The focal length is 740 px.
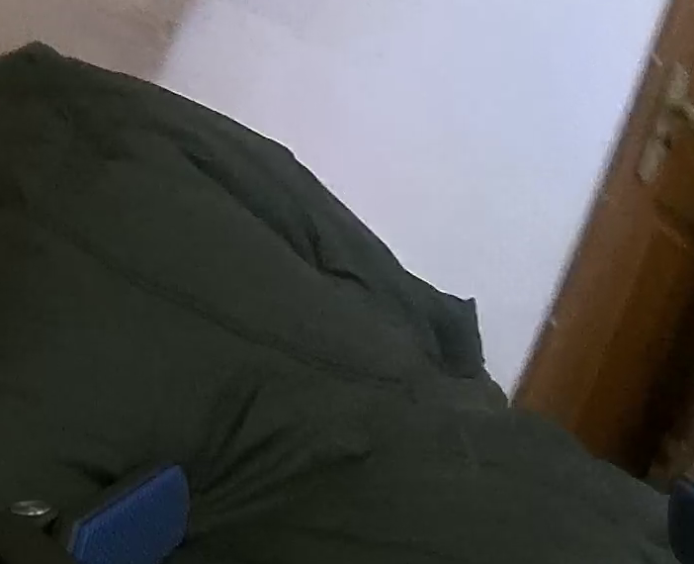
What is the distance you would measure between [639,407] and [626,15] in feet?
1.93

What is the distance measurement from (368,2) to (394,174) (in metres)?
0.16

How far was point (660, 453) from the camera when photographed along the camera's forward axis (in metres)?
1.07

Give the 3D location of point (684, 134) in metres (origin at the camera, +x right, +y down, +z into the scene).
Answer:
(0.457, -0.204, 0.904)

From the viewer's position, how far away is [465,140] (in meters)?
0.71

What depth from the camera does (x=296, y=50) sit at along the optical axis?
57.7 centimetres

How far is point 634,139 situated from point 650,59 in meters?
0.10

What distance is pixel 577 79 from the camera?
76.7 centimetres

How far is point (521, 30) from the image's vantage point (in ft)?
2.30

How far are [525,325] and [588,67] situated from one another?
1.023ft

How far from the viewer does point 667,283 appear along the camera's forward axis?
98.3cm

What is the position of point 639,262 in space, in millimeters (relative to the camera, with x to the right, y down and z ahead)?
(393, -26, 929)

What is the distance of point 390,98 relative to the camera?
644 mm

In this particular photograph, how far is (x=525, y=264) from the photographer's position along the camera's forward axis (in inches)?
32.02

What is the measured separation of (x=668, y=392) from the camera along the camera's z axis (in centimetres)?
107.4

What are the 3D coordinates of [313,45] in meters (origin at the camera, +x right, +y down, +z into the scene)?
(-0.030, -0.196, 0.584)
